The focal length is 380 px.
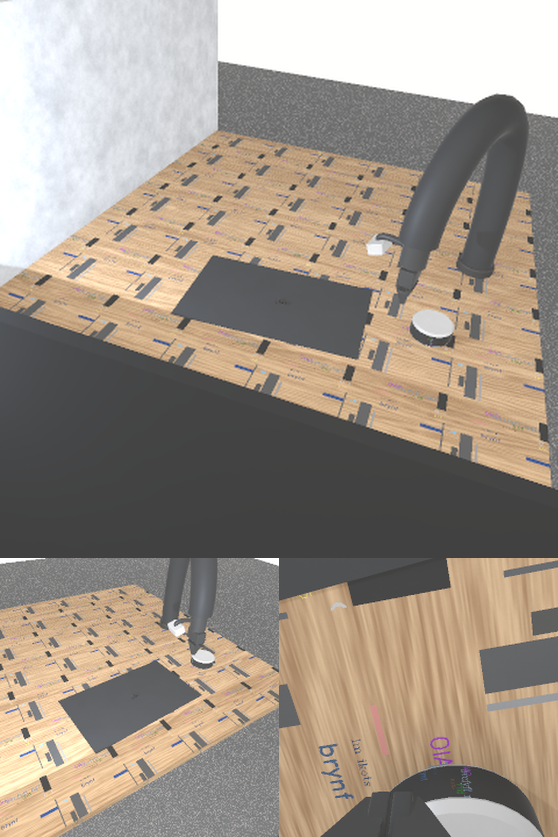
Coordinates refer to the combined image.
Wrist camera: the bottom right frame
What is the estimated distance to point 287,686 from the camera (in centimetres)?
17.3

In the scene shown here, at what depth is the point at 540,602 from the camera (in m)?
0.156

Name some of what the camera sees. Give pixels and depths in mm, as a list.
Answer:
- can [490,831]: 155 mm

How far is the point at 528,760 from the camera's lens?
0.597 feet

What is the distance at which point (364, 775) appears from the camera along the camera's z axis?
0.188 m

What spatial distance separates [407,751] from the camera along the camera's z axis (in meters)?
0.183

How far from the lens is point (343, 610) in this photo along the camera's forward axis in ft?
0.526

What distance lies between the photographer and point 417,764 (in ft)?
0.607
